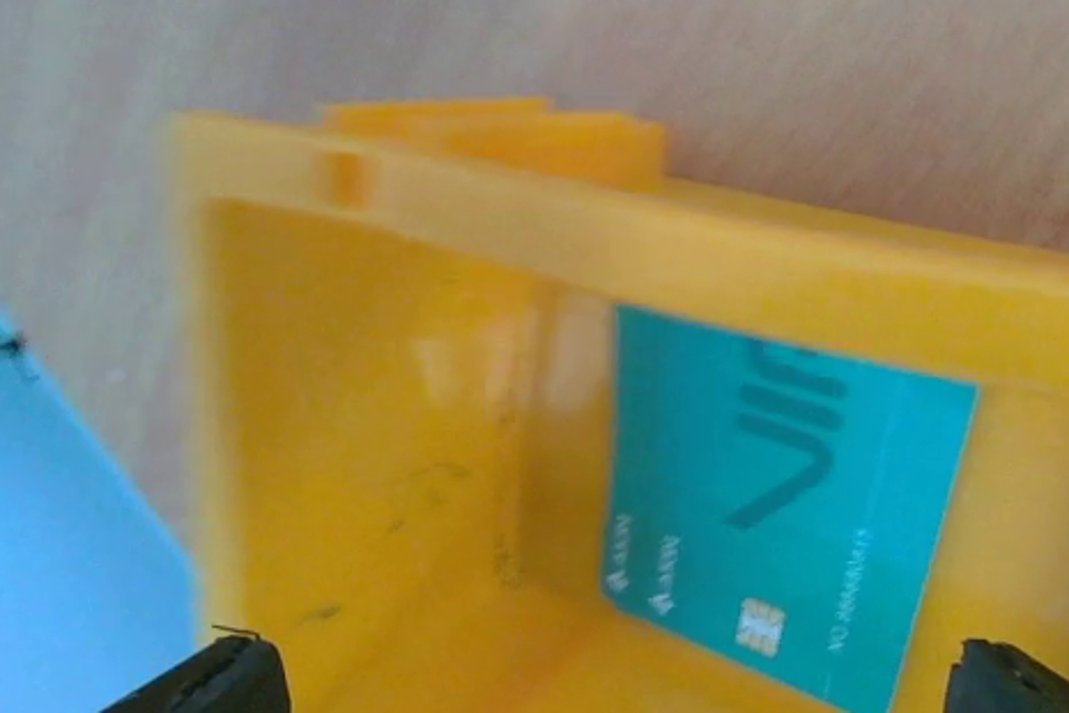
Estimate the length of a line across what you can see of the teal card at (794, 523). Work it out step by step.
Real size ~ 6.4 cm
Opposite edges: (613, 482), (931, 555)
Size in the image = sqrt((931 - 613)**2 + (555 - 482)**2) = 326 px
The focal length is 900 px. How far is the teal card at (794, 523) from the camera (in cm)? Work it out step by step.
Depth = focal length * real size / size in the image = 900 * 6.4 / 326 = 17.7 cm
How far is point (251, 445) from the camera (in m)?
0.14
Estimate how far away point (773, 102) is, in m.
0.16
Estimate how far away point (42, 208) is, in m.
0.28
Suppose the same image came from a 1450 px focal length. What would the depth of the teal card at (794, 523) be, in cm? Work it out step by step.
Depth = focal length * real size / size in the image = 1450 * 6.4 / 326 = 28.5 cm
